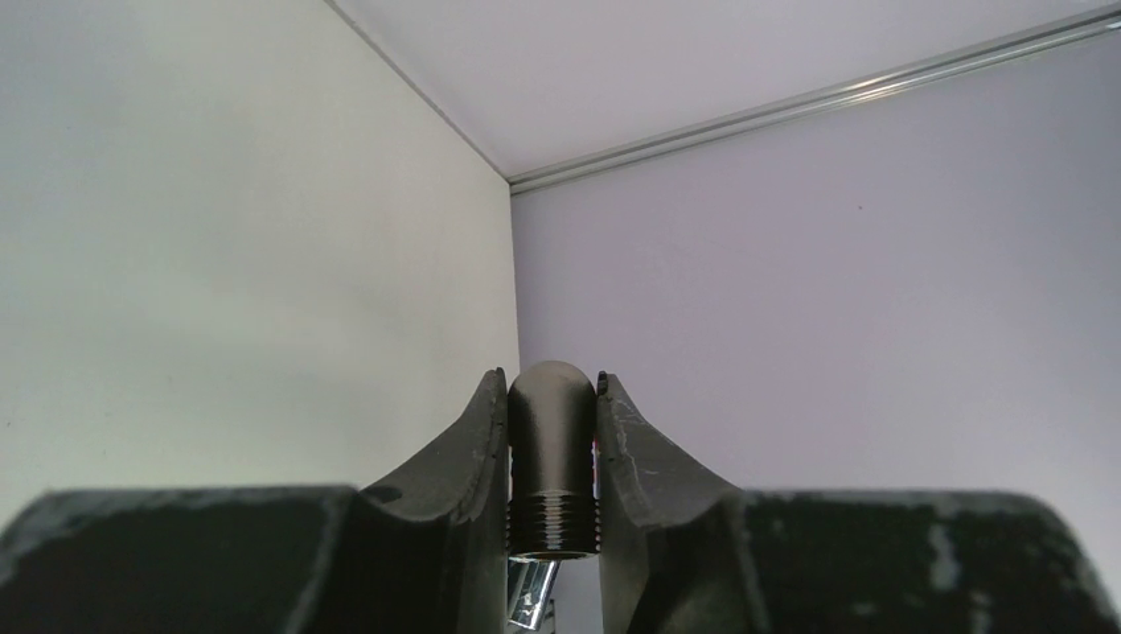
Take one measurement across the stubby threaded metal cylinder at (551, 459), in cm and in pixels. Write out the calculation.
True size: about 1.3 cm
Opposite edges: (512, 460), (593, 459)
Apparent size = sqrt((593 - 512)^2 + (460 - 459)^2) = 81 px
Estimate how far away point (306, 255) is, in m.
0.533
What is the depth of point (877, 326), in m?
0.822
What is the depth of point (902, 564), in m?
0.032
